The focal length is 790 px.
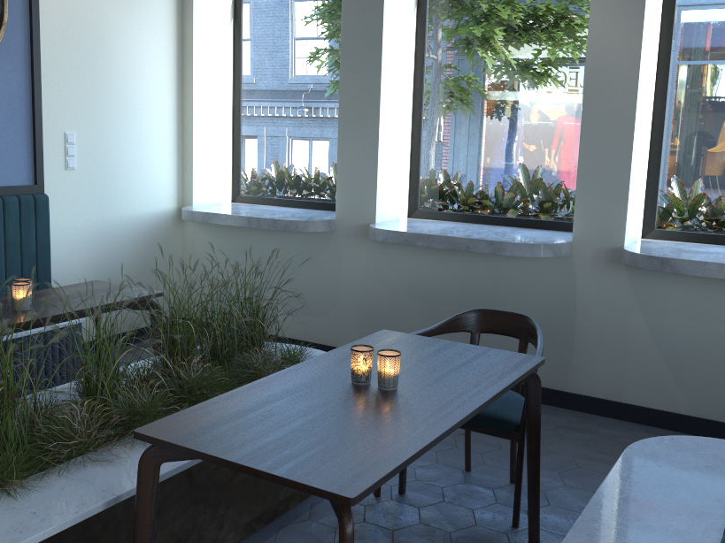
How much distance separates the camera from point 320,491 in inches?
71.7

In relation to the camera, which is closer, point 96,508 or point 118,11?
point 96,508

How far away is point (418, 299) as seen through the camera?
203 inches

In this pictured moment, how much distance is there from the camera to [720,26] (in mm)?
4521

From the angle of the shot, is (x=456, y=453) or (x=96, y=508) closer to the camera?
(x=96, y=508)

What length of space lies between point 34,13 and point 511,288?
3.36 meters

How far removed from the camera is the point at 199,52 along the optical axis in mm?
5880

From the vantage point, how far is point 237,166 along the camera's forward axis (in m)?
6.35

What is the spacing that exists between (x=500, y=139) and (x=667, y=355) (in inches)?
69.1

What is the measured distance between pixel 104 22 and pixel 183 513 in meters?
3.72

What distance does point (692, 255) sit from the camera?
4188 millimetres

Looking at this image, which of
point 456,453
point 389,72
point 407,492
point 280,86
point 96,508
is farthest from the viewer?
point 280,86

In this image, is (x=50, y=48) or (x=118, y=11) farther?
(x=118, y=11)

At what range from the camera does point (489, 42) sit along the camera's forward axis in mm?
5198

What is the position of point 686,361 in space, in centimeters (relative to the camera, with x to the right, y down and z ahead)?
(177, 49, 438)

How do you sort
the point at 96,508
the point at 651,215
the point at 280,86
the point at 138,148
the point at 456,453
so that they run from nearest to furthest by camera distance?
the point at 96,508 → the point at 456,453 → the point at 651,215 → the point at 138,148 → the point at 280,86

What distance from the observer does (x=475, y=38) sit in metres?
5.24

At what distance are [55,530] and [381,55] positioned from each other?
371 centimetres

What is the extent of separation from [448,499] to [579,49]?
9.67ft

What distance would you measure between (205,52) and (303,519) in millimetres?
3937

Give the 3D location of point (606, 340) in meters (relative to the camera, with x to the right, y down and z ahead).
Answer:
(1.40, 0.40, 4.58)

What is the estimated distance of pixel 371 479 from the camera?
74.2 inches

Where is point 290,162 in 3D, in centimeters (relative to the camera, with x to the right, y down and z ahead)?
(-56, -86, 611)
